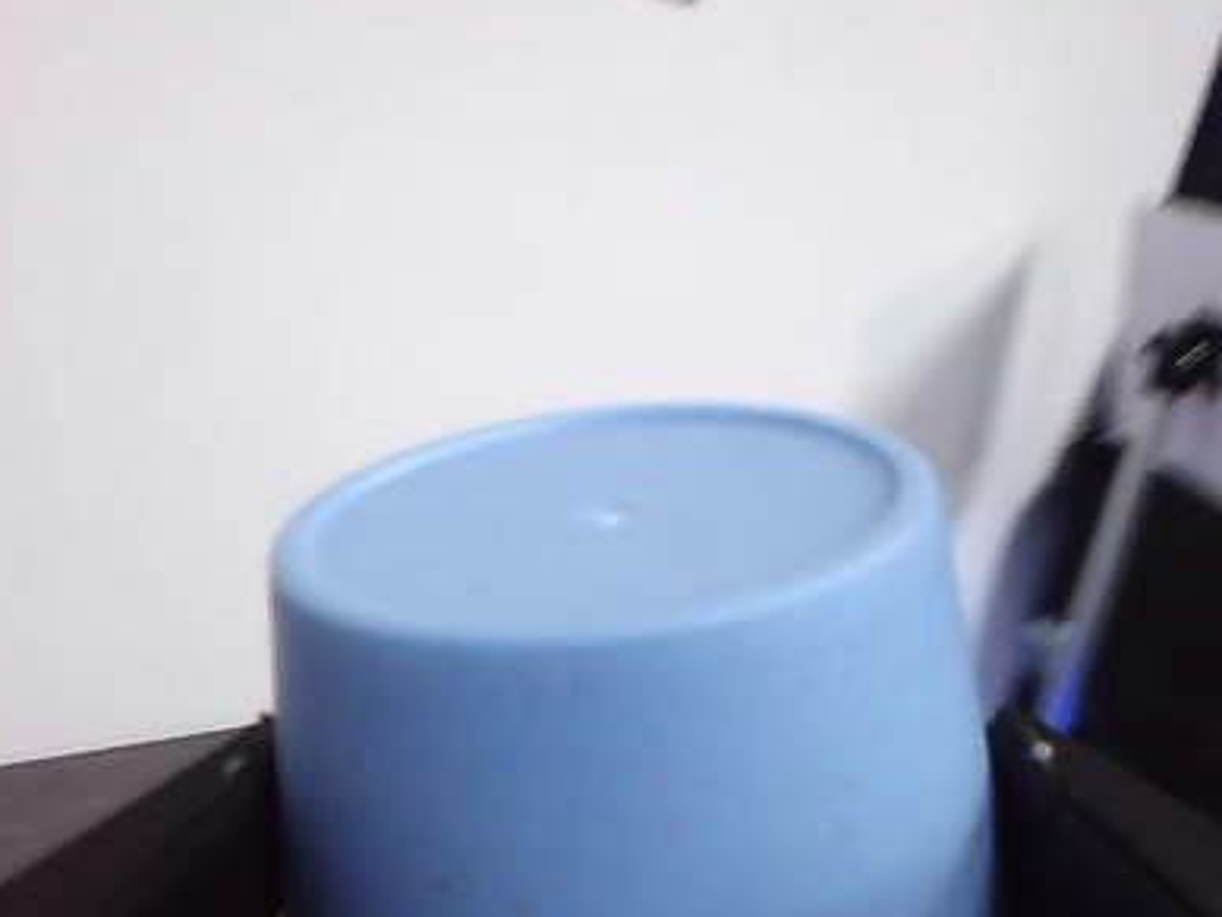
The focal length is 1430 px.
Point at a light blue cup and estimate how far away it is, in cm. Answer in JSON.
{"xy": [618, 628], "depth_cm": 9.7}
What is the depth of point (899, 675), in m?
0.106
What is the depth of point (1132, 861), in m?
0.102
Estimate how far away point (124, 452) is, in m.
0.728
